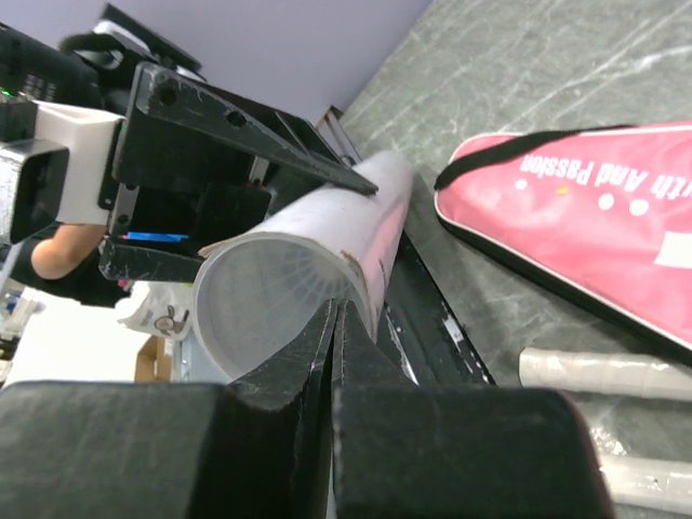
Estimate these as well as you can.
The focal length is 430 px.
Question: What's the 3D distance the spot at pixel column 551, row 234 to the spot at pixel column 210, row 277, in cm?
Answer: ~27.6 cm.

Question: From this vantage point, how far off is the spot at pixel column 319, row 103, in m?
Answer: ~0.748 m.

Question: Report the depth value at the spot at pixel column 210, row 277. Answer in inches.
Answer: ~6.0 in.

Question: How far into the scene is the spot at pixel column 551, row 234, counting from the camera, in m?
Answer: ~0.333 m.

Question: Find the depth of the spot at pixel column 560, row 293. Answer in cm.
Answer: ~31.0 cm.

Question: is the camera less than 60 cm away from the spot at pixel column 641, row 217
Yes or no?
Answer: Yes.

